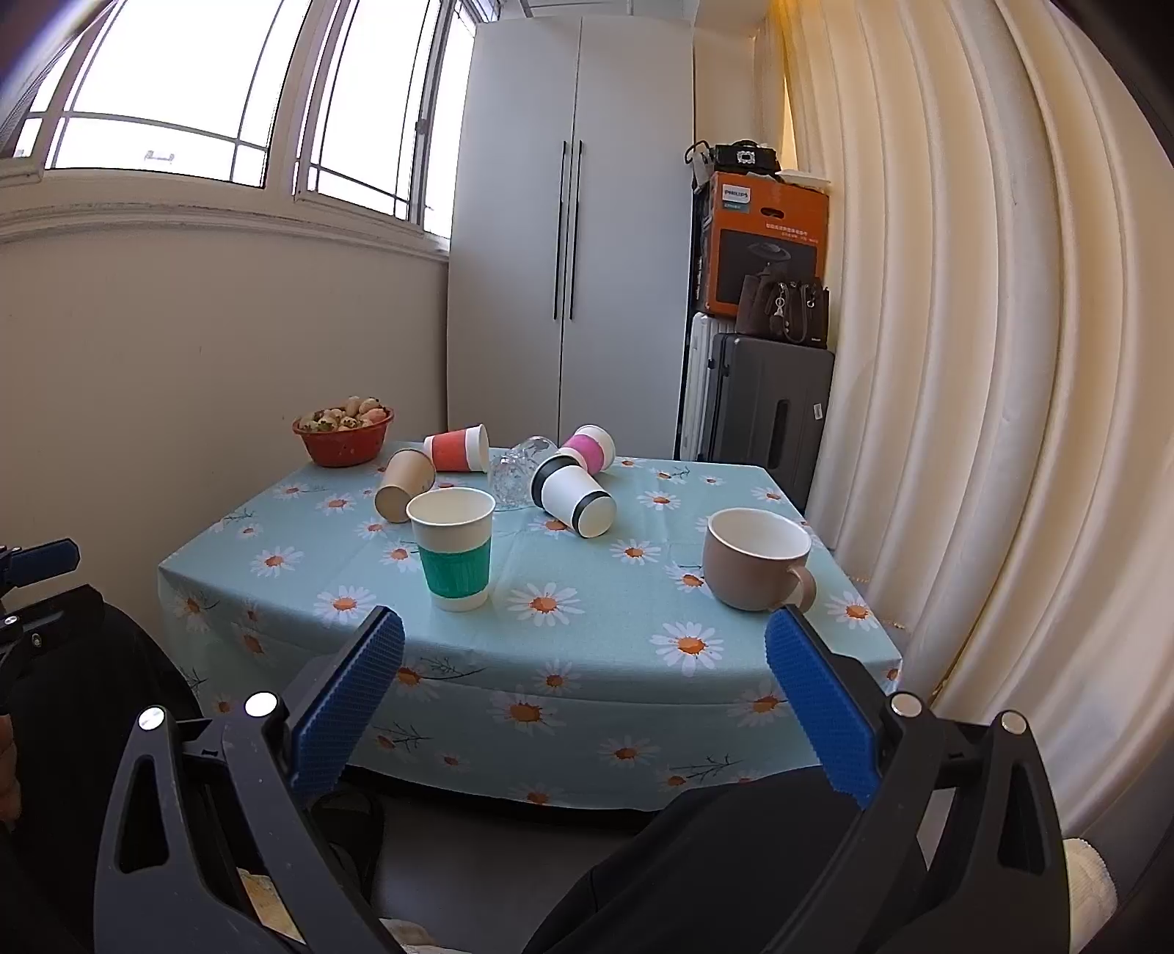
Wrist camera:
To set a block down between the tan cup at (768, 538) and the green-sleeved cup at (450, 518) in the image, which side of the tan cup at (768, 538) should it go on, left or right?
Left
To drag the green-sleeved cup at (450, 518) away from the tan cup at (768, 538), should I pull it rightward in the picture?
No
